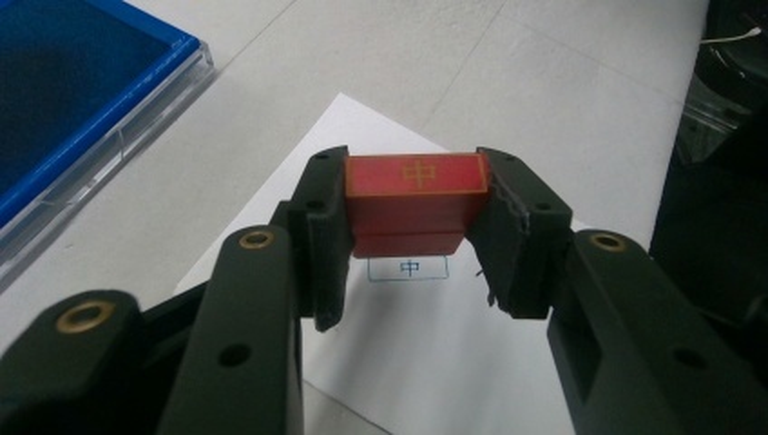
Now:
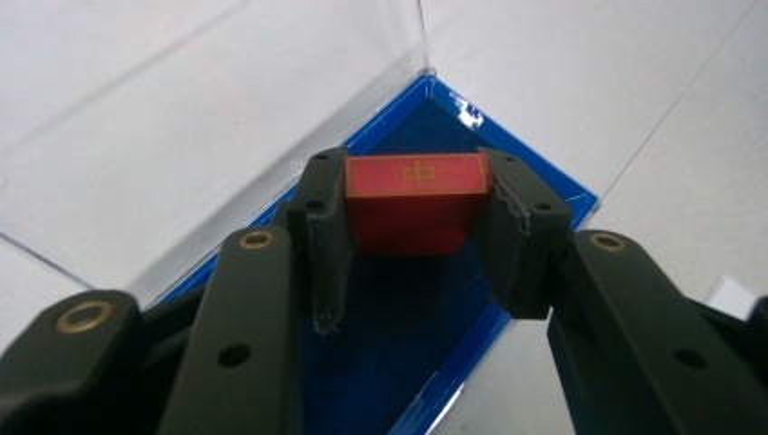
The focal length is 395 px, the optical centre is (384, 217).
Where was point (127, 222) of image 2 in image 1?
out of view
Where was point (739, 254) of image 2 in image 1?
[360, 79]
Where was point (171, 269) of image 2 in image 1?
out of view
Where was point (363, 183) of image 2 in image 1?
moved
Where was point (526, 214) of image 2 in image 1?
on the gripper
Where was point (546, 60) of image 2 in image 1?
out of view
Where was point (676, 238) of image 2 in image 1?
[304, 74]
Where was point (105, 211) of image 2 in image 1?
out of view
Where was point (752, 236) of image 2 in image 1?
[374, 64]
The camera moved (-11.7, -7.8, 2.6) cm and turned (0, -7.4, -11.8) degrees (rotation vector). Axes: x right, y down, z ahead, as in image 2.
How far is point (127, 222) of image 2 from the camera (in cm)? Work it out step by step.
Same point in image 1: out of view, so can't triangulate
Estimated depth: about 14.2 cm
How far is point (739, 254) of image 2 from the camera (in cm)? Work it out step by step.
Same point in image 1: (360, 79)
Lens distortion: small
Without the rotation = (360, 79) rotated by (0, 7.4, 11.8) degrees = (440, 82)
Shift in x = 440 - 739 = -299 px
Pixels from centre = 440 - 384 = 56 px
Depth = (focal length * move right - pixels from centre * move ahead) / shift = (395 * (-11.7) - 56 * 2.6) / (-299) = (-4621.5 - 145.6) / (-299) = -4767.1 / (-299) = 15.9 cm
